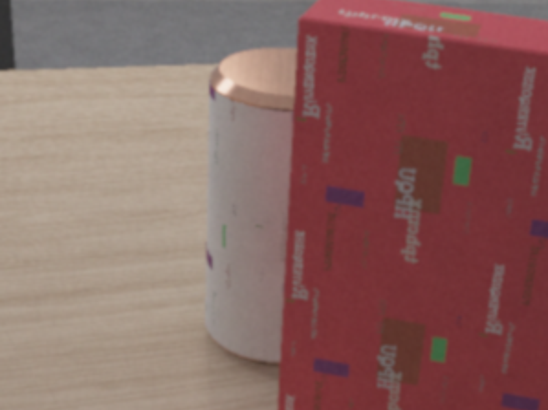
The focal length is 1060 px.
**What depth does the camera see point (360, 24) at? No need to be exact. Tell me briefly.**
Close to 32 cm.

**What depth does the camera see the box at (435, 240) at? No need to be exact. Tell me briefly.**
Close to 34 cm.

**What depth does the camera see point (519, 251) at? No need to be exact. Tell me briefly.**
Close to 33 cm.

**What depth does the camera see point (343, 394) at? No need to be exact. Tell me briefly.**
Close to 37 cm.

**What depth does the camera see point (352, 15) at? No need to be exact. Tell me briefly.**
Close to 32 cm.

